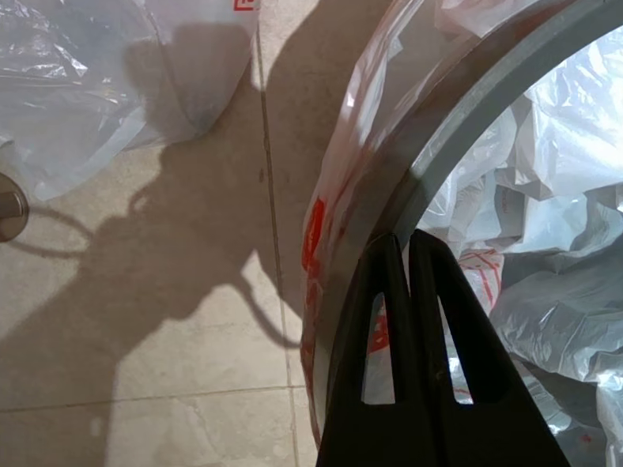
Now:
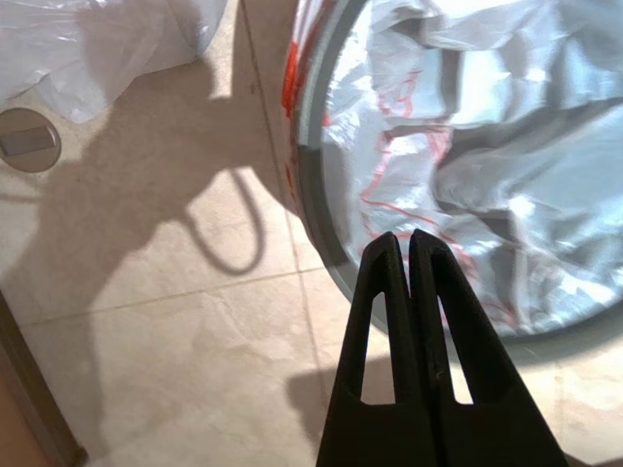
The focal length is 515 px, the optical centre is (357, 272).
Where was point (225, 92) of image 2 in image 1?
[229, 176]
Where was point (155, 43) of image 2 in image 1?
[146, 119]
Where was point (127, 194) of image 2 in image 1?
[99, 278]
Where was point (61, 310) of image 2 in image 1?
[1, 402]
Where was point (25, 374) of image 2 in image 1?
out of view
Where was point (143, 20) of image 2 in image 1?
[135, 91]
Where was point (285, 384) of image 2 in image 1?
out of view
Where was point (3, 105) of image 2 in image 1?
out of view
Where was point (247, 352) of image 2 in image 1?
out of view
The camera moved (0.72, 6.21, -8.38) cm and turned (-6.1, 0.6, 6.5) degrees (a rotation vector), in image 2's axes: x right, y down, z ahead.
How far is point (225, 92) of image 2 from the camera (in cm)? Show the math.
In image 1: (229, 176)
Lens distortion: small
Corrected for the turn = (229, 176) rotated by (6.1, -0.6, -6.5) degrees = (207, 134)
Parallax in y = 134 − 92 = 42 px
Pixels from centre = 134 − 272 = -138 px
Depth = (focal length × move down − pixels from centre × move ahead) / parallax = (515 × 6.21 − (-138) × (-8.38)) / 42 = (3198.15 − 1156.44) / 42 = 2041.71 / 42 = 48.6 cm
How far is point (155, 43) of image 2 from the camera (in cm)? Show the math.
In image 1: (146, 119)
Lens distortion: small
Corrected for the turn = (146, 119) rotated by (6.1, -0.6, -6.5) degrees = (112, 83)
Parallax in x = 112 − 155 = -43 px
Pixels from centre = 112 − 357 = -245 px
Depth = (focal length × move right − pixels from centre × move ahead) / parallax = (515 × 0.72 − (-245) × (-8.38)) / (-43) = (370.8 − 2053.1) / (-43) = -1682.3 / (-43) = 39.1 cm
